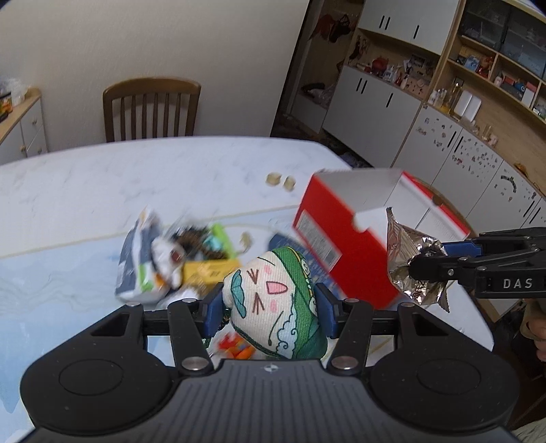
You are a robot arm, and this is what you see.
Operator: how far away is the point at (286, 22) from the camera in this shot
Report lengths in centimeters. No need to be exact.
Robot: Its depth is about 101cm.
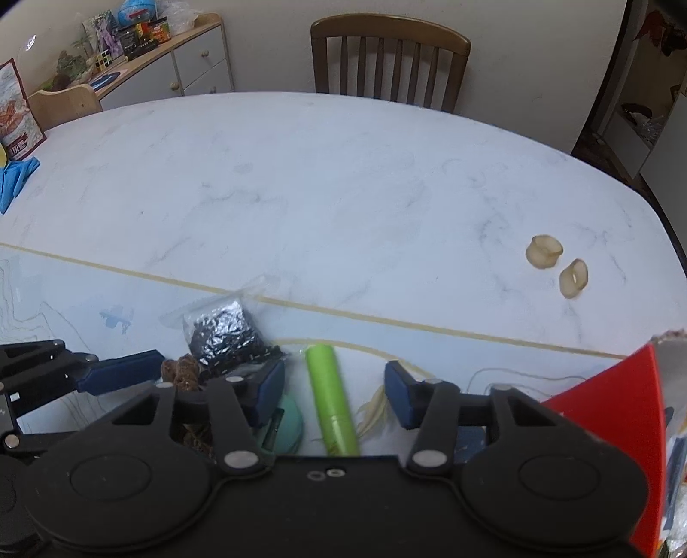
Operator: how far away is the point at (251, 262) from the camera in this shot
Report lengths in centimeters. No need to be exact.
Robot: Its depth is about 22cm.
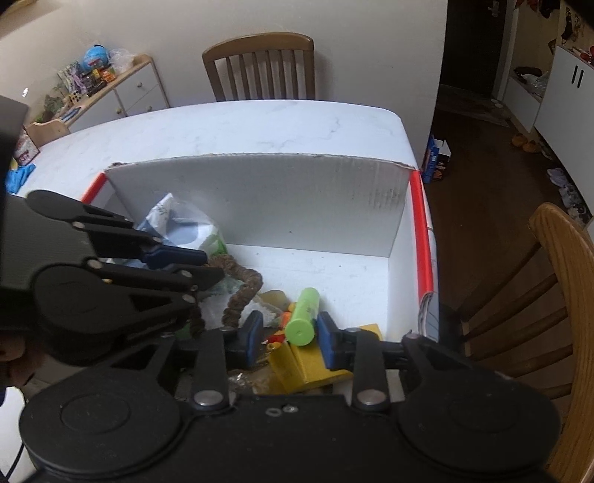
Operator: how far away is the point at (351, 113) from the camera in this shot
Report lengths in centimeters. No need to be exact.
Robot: Its depth is about 41cm.
